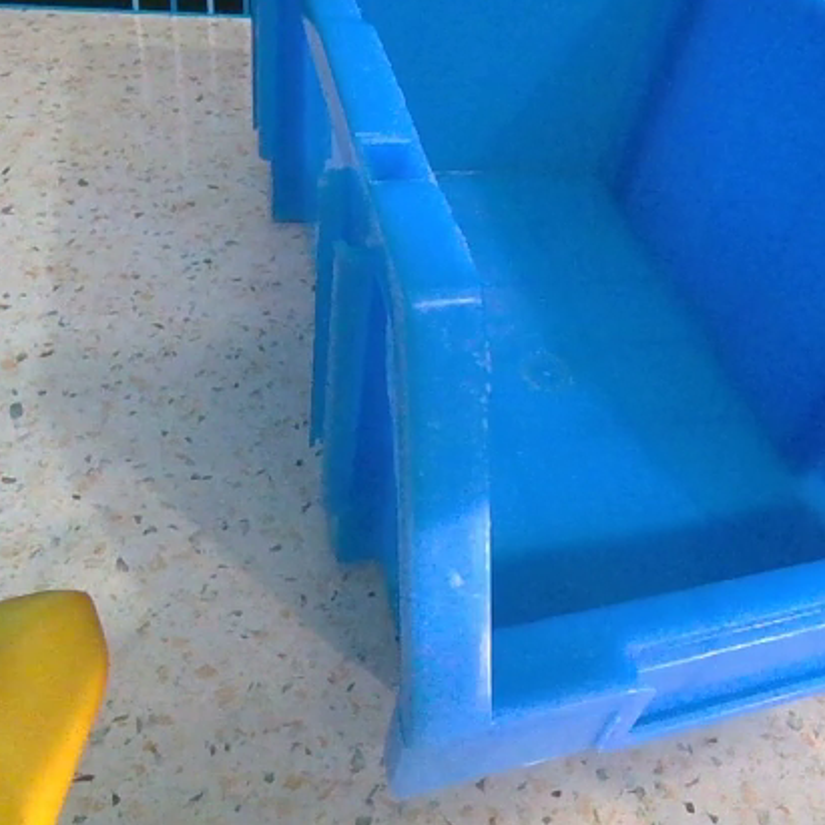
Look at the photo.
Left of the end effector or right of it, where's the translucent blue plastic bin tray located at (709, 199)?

right

